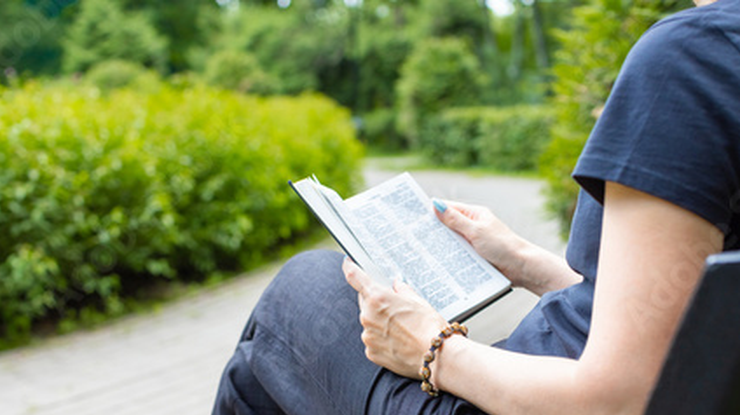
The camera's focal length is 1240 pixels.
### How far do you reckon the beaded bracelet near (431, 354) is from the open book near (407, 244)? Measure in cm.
17.1

